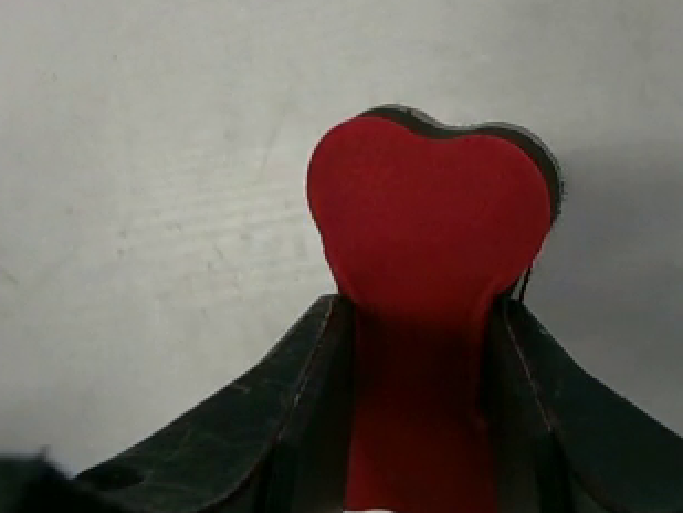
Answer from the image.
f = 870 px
Measured from the camera, point 498,224 is 13 centimeters away.
Measured from the camera, point 681,348 is 20 centimeters away.
Measured from the camera, point 7,447 is 25 centimeters away.
Measured from the camera, point 1,5 is 24 centimeters away.
